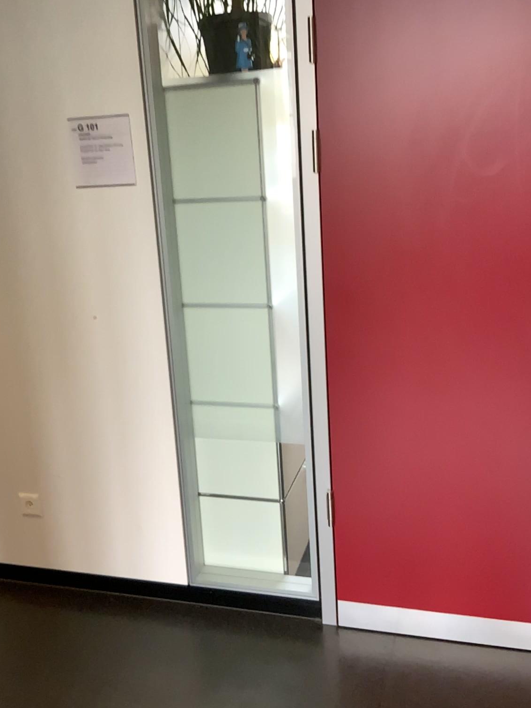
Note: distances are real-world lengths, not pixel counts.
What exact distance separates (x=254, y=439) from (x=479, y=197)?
3.59 ft

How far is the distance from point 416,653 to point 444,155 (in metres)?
1.51

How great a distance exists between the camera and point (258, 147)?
2.29m

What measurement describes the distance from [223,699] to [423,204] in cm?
155

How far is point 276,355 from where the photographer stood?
2.44m

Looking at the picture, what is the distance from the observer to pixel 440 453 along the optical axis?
7.59 ft

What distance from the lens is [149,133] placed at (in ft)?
7.44

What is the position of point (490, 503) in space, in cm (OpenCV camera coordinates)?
(68, 45, 232)

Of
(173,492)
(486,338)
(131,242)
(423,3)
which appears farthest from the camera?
(173,492)

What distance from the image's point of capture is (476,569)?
7.85ft

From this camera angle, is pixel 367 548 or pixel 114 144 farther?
pixel 367 548

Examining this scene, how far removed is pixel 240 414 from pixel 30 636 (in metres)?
1.03

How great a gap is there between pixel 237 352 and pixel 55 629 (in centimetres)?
113

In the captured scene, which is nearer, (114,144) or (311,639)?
(114,144)

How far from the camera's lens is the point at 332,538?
97.8 inches

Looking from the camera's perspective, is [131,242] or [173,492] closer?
[131,242]

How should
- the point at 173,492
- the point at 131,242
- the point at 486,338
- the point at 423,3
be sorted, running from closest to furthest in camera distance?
the point at 423,3 → the point at 486,338 → the point at 131,242 → the point at 173,492

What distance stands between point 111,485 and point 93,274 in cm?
76

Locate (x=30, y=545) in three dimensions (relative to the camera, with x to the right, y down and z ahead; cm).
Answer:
(-89, 72, 285)

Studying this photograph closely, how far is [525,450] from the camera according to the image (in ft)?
7.35

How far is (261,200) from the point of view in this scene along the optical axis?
7.63 feet

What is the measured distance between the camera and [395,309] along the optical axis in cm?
222

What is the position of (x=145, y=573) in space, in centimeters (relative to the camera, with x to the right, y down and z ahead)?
(-43, 79, 276)
